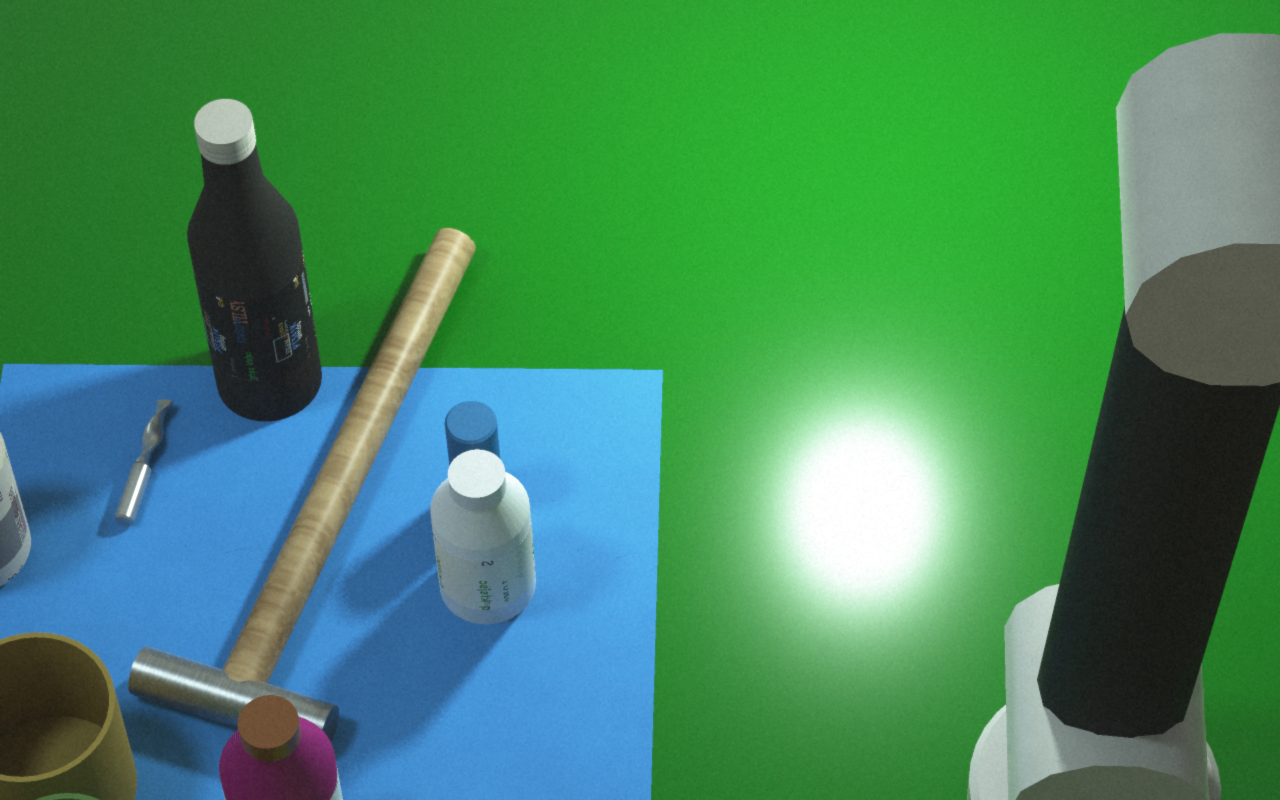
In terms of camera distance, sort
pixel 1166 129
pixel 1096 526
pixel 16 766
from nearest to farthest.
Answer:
pixel 1166 129
pixel 1096 526
pixel 16 766

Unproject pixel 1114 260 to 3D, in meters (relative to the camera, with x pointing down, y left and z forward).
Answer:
(-0.080, -0.273, 2.149)

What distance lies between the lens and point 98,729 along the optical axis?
6.501 feet

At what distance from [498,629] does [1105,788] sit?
1.214 ft

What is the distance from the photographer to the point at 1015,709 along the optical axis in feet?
6.07

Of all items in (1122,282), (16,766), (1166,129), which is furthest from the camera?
(1122,282)

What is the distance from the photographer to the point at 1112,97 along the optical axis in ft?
7.28

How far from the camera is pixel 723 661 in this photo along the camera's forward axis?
200.2 cm

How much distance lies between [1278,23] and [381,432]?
609 millimetres

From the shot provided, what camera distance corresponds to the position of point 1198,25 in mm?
2248

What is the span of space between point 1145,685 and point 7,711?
0.61 metres

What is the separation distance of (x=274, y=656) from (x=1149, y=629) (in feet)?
1.67

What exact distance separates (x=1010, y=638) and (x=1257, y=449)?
29.3cm

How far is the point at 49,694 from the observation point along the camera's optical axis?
1.97 metres

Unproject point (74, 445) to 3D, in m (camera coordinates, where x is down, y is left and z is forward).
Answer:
(0.025, 0.317, 2.090)

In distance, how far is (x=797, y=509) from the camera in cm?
205.6

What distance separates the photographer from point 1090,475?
1.68 meters

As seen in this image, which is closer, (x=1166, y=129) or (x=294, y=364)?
(x=1166, y=129)

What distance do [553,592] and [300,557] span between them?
13.8 cm

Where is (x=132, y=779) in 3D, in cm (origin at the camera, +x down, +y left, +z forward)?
(19.9, 26.6, 195.2)

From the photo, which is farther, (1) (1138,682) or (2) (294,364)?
(2) (294,364)

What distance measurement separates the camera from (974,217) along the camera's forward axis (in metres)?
2.17

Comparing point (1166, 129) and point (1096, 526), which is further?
point (1096, 526)
